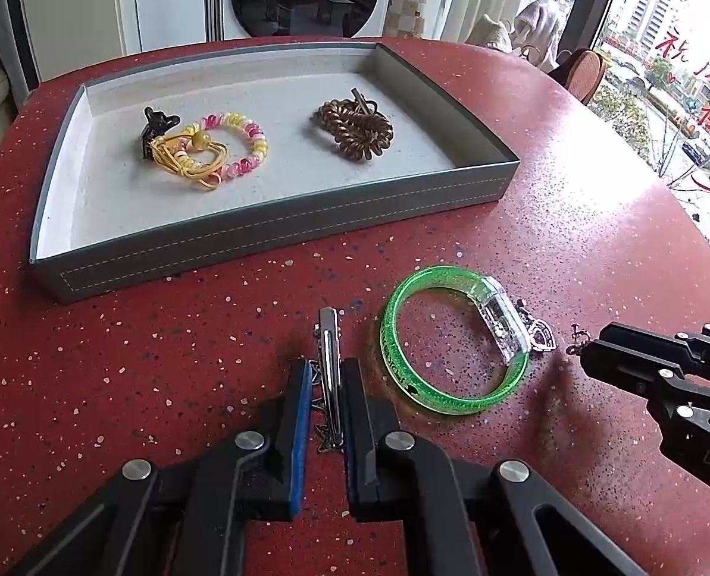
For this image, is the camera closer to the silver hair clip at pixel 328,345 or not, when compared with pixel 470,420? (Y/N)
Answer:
Y
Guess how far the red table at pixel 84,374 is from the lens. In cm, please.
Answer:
Looks like 13.2 centimetres.
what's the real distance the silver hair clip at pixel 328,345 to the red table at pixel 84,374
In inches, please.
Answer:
About 4.6 inches.
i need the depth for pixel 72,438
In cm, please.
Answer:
The depth is 11.5 centimetres.
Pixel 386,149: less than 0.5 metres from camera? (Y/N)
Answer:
Y
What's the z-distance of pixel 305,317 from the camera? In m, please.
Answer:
0.169 metres, roughly.
